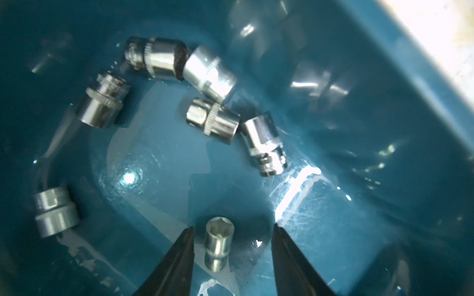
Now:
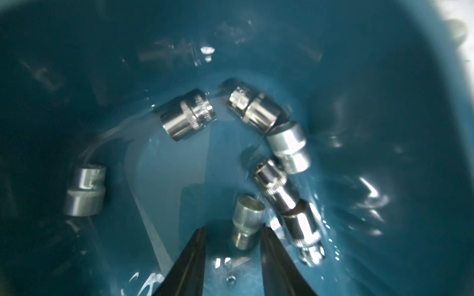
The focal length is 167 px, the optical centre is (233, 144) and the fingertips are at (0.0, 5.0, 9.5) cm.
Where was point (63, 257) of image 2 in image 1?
[68, 272]
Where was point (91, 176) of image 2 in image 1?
[53, 195]
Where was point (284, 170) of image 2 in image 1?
[217, 102]
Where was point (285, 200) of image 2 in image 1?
[226, 125]
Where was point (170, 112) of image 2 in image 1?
[82, 103]
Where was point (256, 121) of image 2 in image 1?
[160, 67]
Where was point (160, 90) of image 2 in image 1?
[66, 88]
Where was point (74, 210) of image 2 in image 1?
[50, 230]
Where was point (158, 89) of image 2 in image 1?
[64, 88]
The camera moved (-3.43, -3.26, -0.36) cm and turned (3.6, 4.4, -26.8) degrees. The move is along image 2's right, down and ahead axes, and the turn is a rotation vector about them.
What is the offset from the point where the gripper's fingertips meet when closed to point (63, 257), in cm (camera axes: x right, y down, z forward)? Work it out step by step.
Same point in image 1: (68, 272)
Lens distortion: small
Corrected for the turn = (68, 272) rotated by (-3.6, -4.4, 26.8) degrees = (-17, 197)
Disparity in x = -17 - 63 = -80 px
Pixels from centre = -17 - 233 = -250 px
Depth = (focal length × move right - pixels from centre × move ahead) / disparity = (167 × (-3.43) - (-250) × (-0.36)) / (-80) = (-572.81 - 90) / (-80) = -662.81 / (-80) = 8.3 cm
Right of the camera ≈ -8.5 cm
Down from the camera ≈ 5.3 cm
From the fingertips = (right, down, depth) - fingertips = (-8.5, 5.3, 8.3) - (0.0, 5.0, 9.5) = (-8.5, 0.3, -1.2) cm
Would closing now pinch that exact spot? no
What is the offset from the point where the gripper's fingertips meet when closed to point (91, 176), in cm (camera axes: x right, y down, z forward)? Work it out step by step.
Same point in image 1: (53, 195)
Lens distortion: small
Corrected for the turn = (53, 195) rotated by (-3.6, -4.4, 26.8) degrees = (15, 112)
Disparity in x = 15 - 91 = -76 px
Pixels from centre = 15 - 233 = -218 px
Depth = (focal length × move right - pixels from centre × move ahead) / disparity = (167 × (-3.43) - (-218) × (-0.36)) / (-76) = (-572.81 - 78.48) / (-76) = -651.29 / (-76) = 8.6 cm
Right of the camera = (x - centre x) × depth / focal length = (91 - 233) × 8.6 / 167 = -7.3 cm
Down from the camera = (y - centre y) × depth / focal length = (176 - 144) × 8.6 / 167 = 1.6 cm
From the fingertips = (right, down, depth) - fingertips = (-7.3, 1.6, 8.6) - (0.0, 5.0, 9.5) = (-7.3, -3.4, -0.9) cm
Would closing now pinch that exact spot? no
